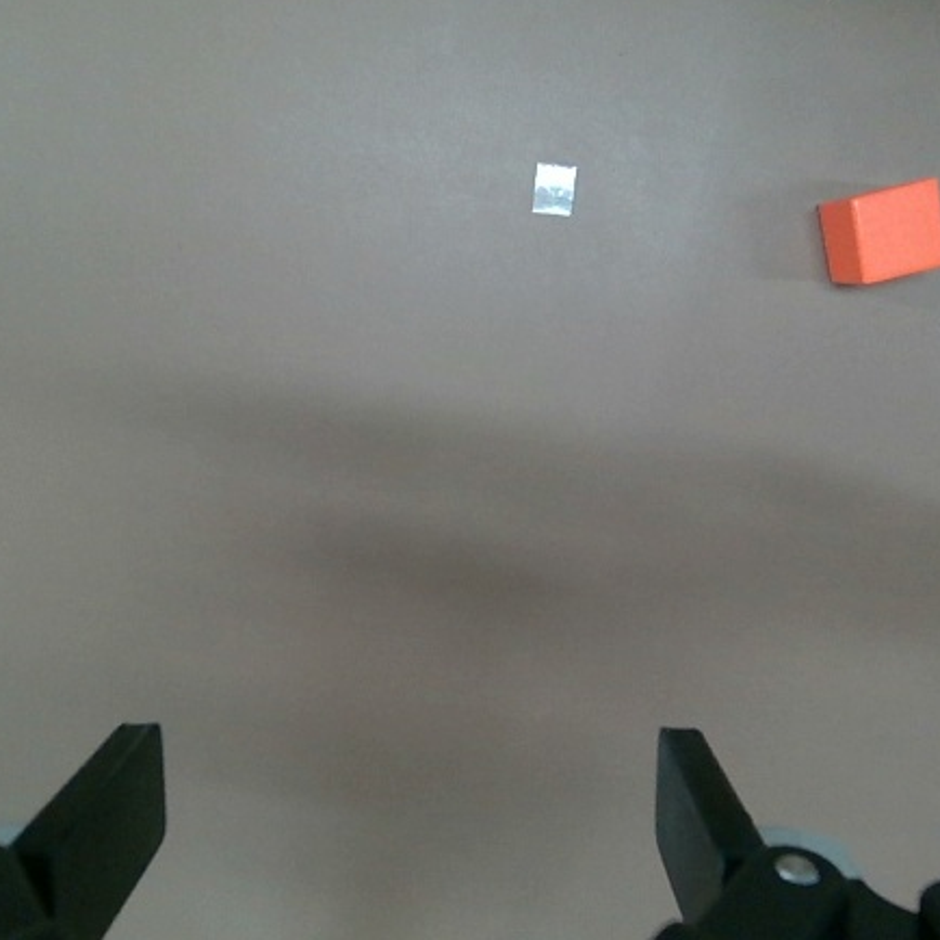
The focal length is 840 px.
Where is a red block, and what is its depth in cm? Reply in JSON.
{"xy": [884, 235], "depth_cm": 46.8}
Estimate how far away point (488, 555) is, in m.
0.555
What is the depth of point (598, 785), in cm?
58.5
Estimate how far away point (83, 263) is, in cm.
52.3
